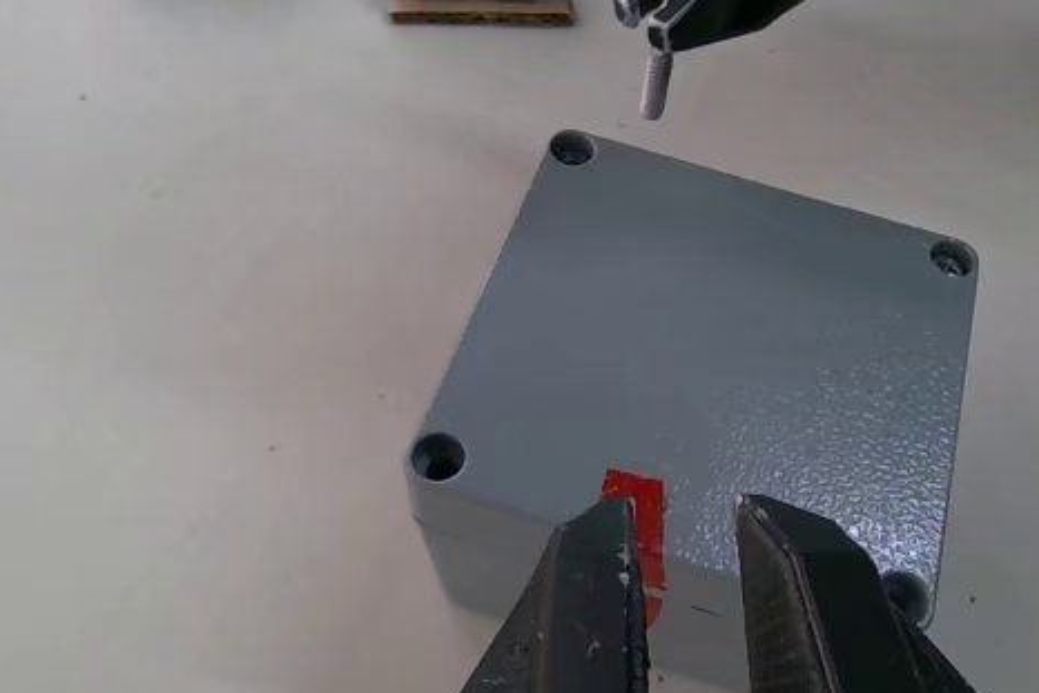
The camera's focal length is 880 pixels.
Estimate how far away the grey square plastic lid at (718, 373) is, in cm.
13.6
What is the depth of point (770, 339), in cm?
13.9
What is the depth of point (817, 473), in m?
0.130
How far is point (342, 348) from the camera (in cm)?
19.5
